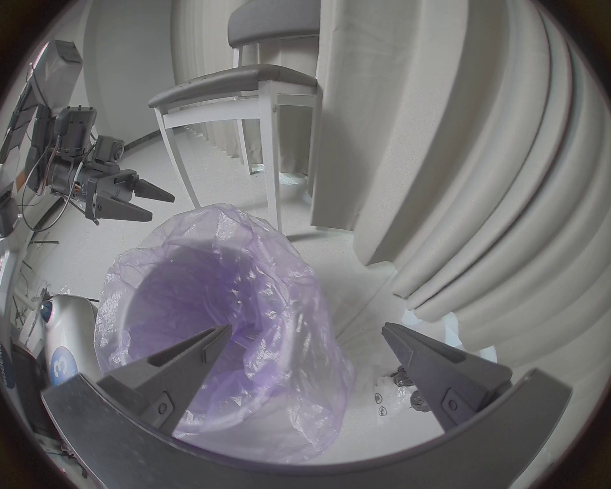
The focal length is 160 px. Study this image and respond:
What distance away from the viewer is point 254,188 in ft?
2.363

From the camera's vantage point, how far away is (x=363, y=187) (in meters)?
0.417

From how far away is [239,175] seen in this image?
795 mm

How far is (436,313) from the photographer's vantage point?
1.017 ft

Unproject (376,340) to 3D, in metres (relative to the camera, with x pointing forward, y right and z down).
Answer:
(0.353, 0.174, 0.234)

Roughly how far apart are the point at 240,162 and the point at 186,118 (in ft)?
2.233

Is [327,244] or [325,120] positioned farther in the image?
[327,244]

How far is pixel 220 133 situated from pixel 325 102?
3.214 feet

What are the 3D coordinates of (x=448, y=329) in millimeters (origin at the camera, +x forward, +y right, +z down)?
(352, 419, 247)

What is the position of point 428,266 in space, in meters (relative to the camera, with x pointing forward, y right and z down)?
(0.289, 0.252, 0.045)

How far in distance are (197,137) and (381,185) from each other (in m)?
1.889

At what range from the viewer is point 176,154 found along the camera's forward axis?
37.1cm

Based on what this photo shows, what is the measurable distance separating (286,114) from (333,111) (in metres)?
0.382

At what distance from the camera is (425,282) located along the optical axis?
0.315 metres

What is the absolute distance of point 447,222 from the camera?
235 mm

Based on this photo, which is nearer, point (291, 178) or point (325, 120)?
point (325, 120)

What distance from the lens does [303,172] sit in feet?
2.465

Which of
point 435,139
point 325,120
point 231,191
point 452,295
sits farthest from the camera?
point 231,191

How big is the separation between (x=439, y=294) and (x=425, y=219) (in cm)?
16.7

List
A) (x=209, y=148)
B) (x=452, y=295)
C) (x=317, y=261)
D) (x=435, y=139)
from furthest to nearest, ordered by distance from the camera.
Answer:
(x=209, y=148)
(x=317, y=261)
(x=452, y=295)
(x=435, y=139)

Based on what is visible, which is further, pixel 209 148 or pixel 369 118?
pixel 209 148

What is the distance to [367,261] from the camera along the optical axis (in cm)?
43.9

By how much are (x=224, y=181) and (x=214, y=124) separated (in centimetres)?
55.9
